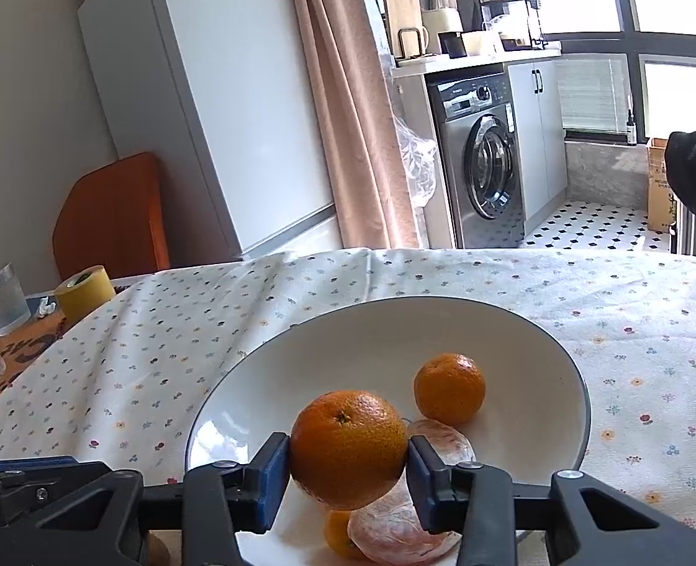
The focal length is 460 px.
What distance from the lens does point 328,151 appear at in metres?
1.224

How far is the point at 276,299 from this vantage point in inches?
16.69

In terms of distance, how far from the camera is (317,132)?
1211 mm

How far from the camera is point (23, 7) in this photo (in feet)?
3.193

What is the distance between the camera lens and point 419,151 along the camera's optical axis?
4.799ft

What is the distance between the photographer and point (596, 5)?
6.582 feet

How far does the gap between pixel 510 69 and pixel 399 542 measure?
7.077 ft

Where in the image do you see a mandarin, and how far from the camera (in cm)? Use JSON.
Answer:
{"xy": [449, 389], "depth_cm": 23.3}

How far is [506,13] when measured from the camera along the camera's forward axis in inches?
90.42

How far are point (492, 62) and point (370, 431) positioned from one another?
6.422ft

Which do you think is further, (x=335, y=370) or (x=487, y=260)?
(x=487, y=260)

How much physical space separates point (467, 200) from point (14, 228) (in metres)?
1.585

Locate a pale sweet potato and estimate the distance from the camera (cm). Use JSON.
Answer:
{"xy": [400, 532], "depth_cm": 16.0}

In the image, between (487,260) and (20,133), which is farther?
(20,133)

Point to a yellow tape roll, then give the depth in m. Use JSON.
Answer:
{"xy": [84, 296], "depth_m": 0.534}

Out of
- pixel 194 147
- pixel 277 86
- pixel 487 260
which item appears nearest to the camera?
pixel 487 260

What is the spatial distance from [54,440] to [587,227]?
242.1 cm

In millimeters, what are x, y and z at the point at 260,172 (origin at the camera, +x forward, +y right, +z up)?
(1096, -212, 272)

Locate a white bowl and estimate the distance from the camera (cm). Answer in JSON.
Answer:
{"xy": [524, 345], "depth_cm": 25.0}

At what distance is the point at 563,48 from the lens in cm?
225.2

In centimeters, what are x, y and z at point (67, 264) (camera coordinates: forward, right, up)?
(120.0, -83.3, 7.3)
